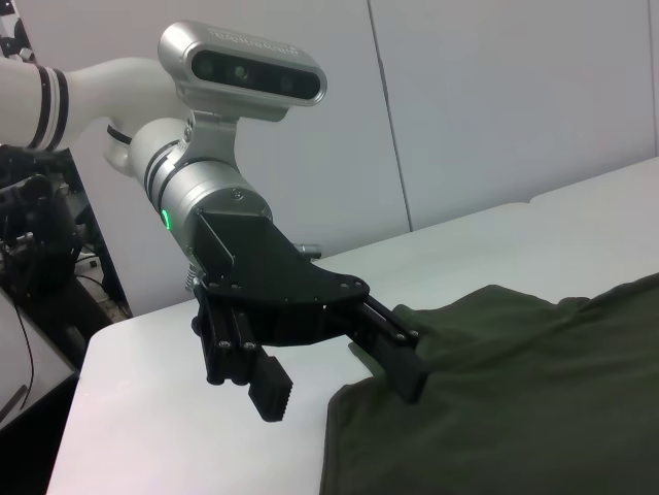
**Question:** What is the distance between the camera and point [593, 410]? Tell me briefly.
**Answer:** Roughly 43.2 cm from the viewpoint.

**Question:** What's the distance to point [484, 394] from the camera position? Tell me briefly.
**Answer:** The camera is 47.7 cm from point [484, 394].

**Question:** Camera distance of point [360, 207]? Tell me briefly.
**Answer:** I'd say 86.1 cm.

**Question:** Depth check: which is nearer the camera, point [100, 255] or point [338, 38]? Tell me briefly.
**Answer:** That's point [338, 38].

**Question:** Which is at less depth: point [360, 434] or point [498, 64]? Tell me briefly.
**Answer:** Point [360, 434], I think.

